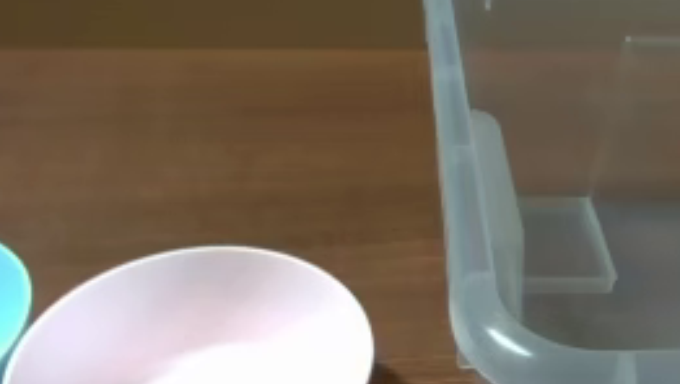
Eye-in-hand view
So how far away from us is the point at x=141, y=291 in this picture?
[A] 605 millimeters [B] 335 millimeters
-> [B] 335 millimeters
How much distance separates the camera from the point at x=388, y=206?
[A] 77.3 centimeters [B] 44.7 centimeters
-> [B] 44.7 centimeters
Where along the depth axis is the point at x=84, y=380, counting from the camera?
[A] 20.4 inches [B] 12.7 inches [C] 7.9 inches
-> [B] 12.7 inches
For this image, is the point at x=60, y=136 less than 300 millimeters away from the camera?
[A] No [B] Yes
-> [A] No
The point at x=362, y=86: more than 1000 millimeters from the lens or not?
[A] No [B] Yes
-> [A] No
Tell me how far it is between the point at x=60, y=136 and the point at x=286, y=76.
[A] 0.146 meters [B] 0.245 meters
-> [A] 0.146 meters
